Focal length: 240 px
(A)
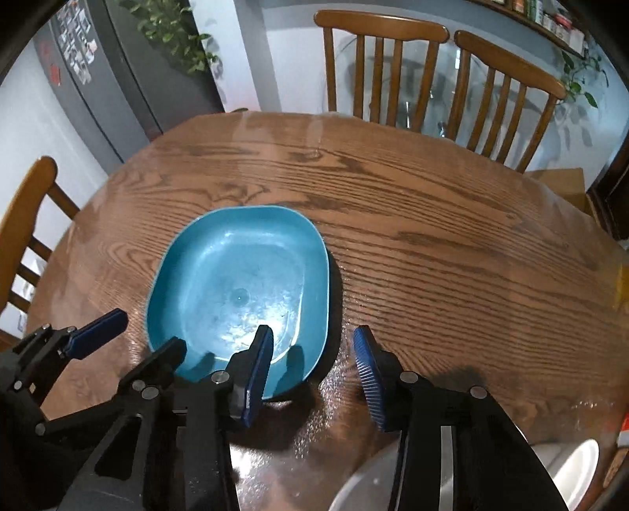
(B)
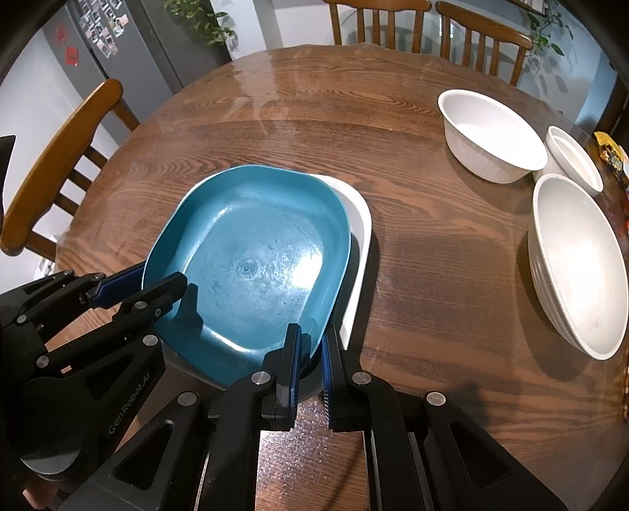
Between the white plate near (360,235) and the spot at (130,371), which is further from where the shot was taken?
the white plate near (360,235)
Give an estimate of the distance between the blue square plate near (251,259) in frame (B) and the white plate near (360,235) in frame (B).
2.7 inches
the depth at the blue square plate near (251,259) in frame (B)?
6.0 inches
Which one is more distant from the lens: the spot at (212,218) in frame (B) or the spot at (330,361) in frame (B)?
the spot at (212,218) in frame (B)
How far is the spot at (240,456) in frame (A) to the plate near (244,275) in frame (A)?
5.1 inches
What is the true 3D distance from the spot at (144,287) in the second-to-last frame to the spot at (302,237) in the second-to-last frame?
6.0 inches
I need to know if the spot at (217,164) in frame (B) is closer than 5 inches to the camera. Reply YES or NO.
NO
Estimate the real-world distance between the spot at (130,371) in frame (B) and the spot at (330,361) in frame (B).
2.9 inches
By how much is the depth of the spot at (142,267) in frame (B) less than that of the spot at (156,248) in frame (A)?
2.7 inches
